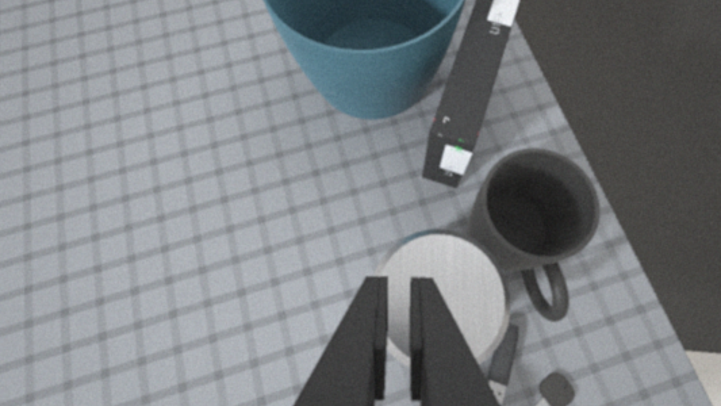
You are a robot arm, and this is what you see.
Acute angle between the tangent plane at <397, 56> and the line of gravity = 2 degrees
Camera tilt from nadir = 17 degrees
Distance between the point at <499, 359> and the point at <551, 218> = 11.2 centimetres
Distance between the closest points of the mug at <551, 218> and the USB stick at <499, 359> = 2.1 centimetres
